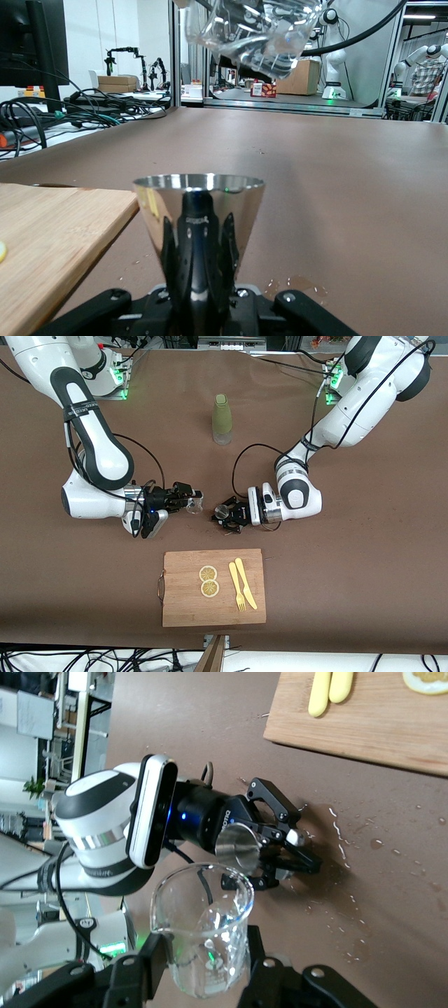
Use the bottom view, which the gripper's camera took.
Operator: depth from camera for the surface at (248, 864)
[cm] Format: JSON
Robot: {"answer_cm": 23.2}
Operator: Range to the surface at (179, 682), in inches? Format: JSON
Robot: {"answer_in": 24.6}
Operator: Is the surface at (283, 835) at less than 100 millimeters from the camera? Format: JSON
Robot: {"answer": false}
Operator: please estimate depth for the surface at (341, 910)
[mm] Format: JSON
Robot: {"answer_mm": 278}
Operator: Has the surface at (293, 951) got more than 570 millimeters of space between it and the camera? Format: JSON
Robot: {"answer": false}
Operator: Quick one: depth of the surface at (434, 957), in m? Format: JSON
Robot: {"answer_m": 0.213}
